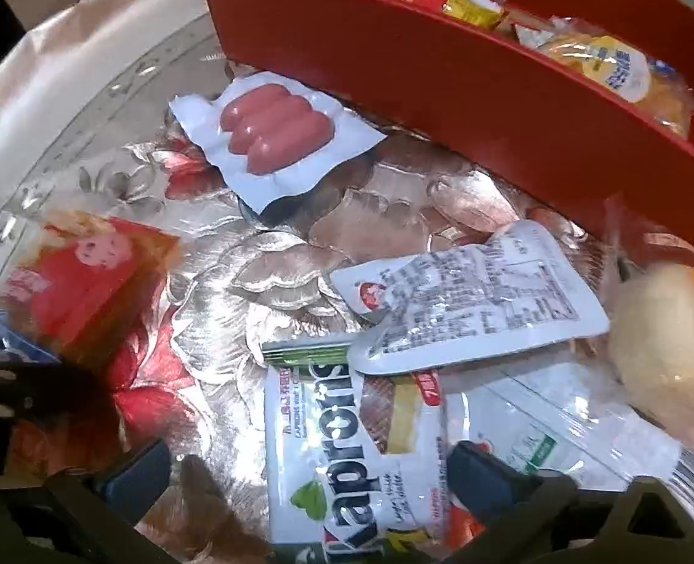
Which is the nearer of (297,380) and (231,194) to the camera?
(297,380)

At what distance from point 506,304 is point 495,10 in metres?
0.18

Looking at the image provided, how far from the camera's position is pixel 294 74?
0.23 m

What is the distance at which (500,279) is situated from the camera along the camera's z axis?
151mm

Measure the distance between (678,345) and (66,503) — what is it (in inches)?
6.64

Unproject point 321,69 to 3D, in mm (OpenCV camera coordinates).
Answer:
(-11, -106, 210)

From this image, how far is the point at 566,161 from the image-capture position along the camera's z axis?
162 mm

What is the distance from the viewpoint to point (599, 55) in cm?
18.3

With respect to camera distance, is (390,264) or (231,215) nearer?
(390,264)

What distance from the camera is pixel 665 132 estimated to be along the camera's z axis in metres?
0.12

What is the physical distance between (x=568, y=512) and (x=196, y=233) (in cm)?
17.1

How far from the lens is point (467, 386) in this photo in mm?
145

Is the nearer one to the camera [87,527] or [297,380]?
[87,527]

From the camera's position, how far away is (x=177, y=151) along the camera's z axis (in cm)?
21.3

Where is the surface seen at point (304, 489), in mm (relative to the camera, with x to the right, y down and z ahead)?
(-12, 61, 126)

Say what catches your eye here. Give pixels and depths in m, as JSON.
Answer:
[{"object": "white pouch", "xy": [480, 306], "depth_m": 0.144}, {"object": "pale bun", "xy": [677, 350], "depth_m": 0.119}]

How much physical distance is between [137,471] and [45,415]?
0.228 ft

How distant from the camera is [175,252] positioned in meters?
0.19
